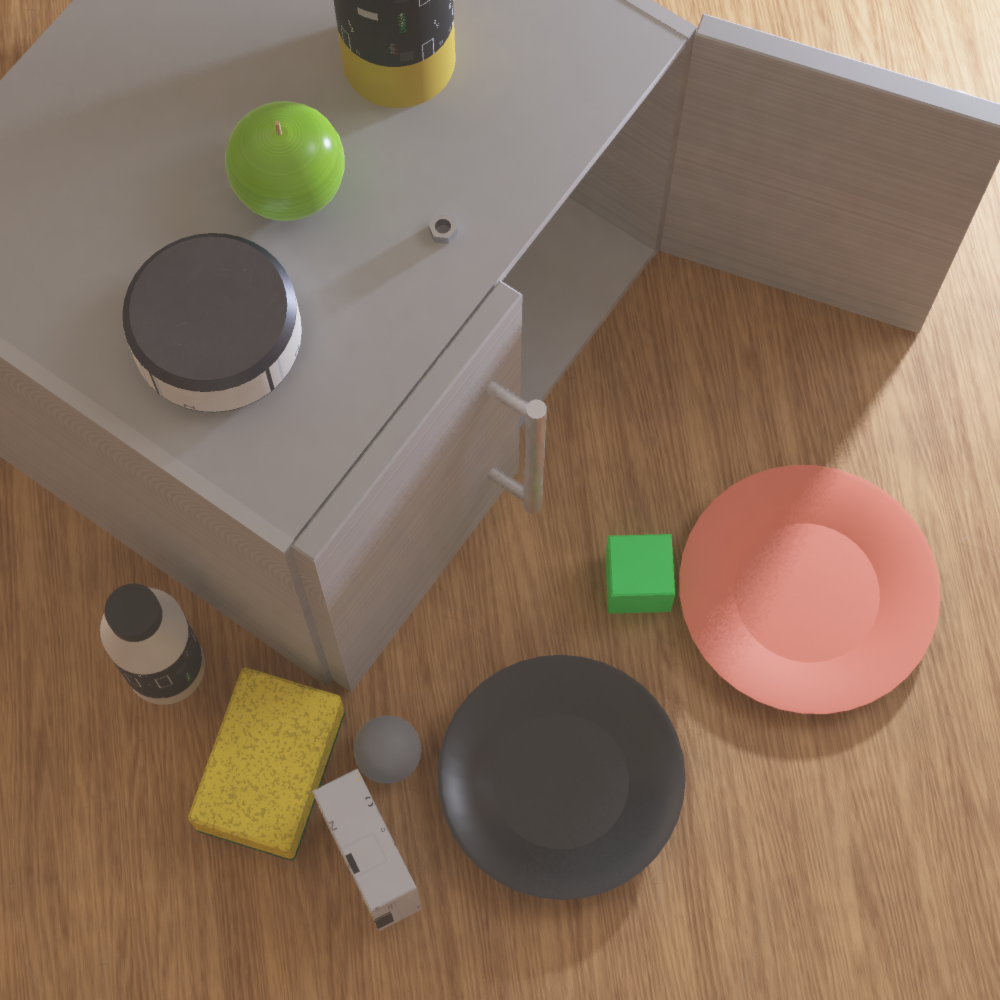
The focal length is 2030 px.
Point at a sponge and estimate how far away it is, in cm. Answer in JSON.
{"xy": [267, 764], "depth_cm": 117.1}
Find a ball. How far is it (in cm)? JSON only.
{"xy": [387, 749], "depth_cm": 117.0}
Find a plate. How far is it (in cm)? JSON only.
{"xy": [809, 589], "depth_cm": 123.9}
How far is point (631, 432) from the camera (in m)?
1.278
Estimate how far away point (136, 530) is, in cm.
118.6
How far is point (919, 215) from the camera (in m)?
1.167
